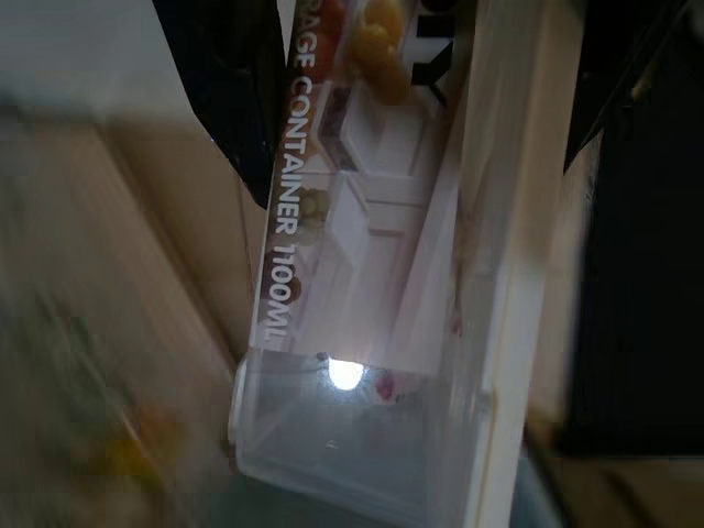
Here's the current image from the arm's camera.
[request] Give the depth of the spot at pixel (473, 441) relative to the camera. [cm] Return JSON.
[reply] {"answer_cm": 6.6}
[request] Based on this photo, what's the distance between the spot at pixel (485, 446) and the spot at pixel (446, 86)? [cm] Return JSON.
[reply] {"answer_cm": 6.1}
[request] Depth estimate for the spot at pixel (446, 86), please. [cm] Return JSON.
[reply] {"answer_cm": 8.1}
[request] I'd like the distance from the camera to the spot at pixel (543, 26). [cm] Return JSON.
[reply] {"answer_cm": 6.2}
